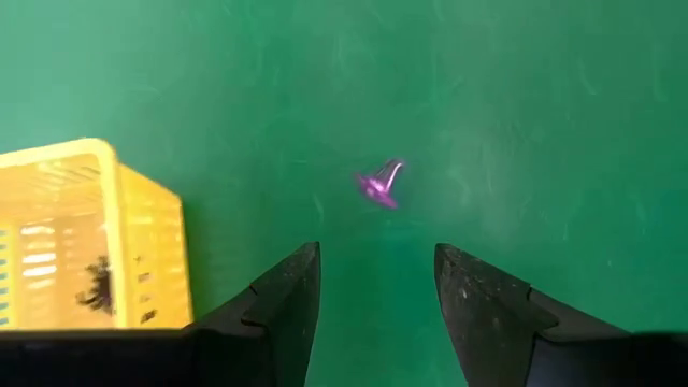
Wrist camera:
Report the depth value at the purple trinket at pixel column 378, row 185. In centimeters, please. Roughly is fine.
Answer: It's 16 centimeters away.
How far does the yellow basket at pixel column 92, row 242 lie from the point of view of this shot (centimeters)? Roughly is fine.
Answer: Approximately 17 centimeters.
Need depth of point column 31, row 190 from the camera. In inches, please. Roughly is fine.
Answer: 6 inches or so.
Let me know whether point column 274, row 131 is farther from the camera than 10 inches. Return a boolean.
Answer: False
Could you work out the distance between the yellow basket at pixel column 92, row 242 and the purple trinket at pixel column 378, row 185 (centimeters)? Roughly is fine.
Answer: Straight line: 14 centimeters.
